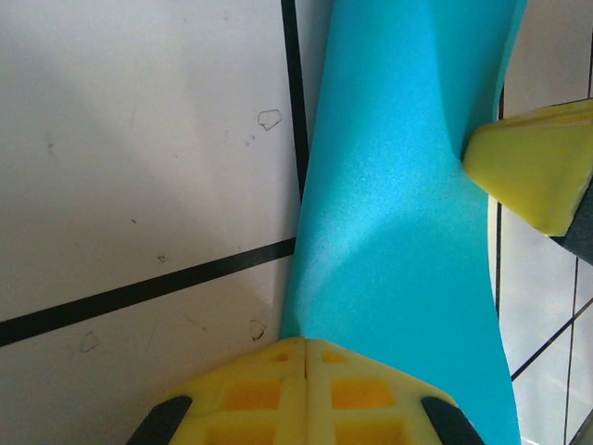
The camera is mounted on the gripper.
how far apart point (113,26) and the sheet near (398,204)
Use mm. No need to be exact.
82
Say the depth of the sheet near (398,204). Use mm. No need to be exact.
108
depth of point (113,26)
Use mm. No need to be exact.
61
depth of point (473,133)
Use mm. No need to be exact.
126
